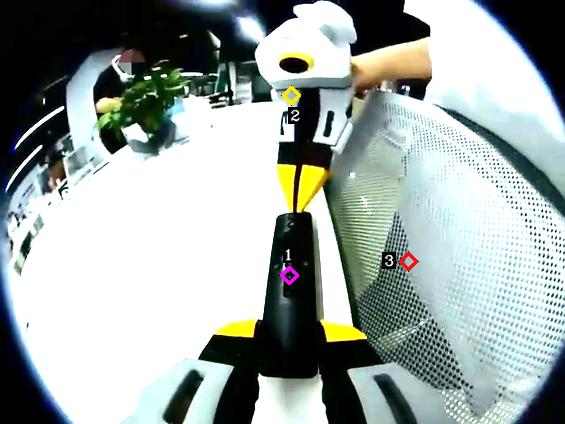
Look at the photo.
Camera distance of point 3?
149 millimetres
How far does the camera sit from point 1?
123 millimetres
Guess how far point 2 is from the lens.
151 millimetres
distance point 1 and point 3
113 millimetres
